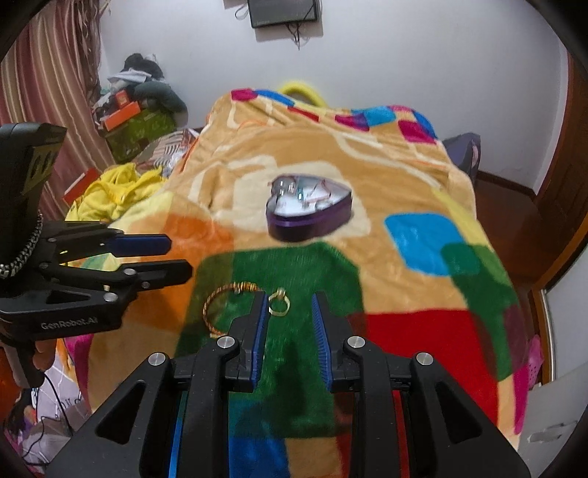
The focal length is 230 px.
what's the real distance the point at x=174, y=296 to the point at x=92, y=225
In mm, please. 99 mm.
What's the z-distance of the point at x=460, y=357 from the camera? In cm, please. 12.3 cm.
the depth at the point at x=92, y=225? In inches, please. 5.5 in.
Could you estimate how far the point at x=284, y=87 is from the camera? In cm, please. 118.8 cm.
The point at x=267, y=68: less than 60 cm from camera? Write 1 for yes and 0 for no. 0
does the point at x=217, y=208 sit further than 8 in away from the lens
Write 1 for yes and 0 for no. 1
